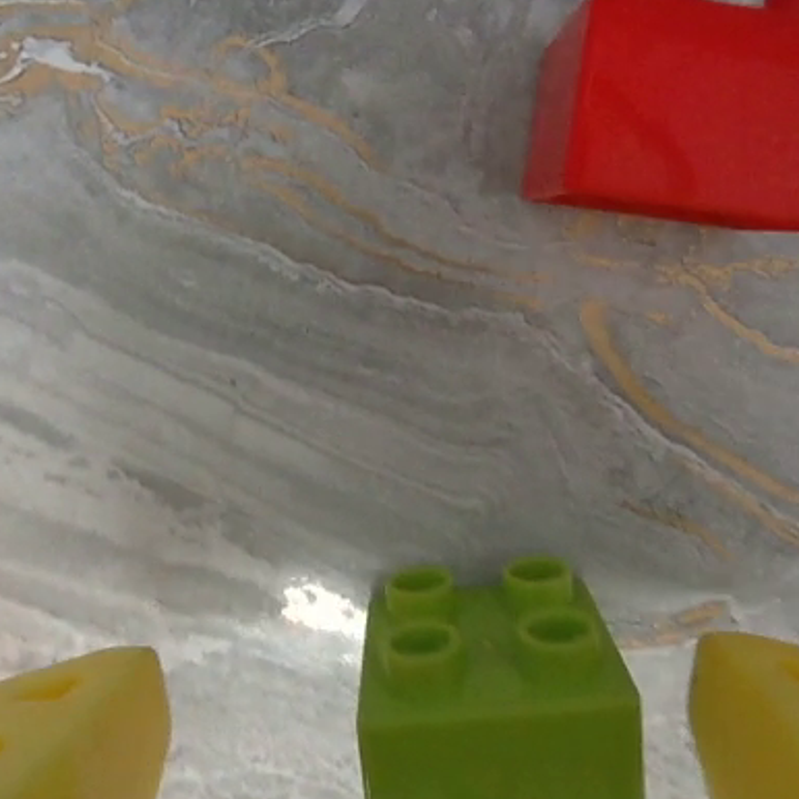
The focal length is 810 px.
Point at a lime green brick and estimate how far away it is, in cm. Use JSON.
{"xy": [499, 731], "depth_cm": 8.7}
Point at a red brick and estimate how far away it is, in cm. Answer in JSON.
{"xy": [717, 100], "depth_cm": 7.6}
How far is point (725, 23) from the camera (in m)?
0.076
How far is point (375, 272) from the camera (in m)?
0.110
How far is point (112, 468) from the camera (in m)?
0.114
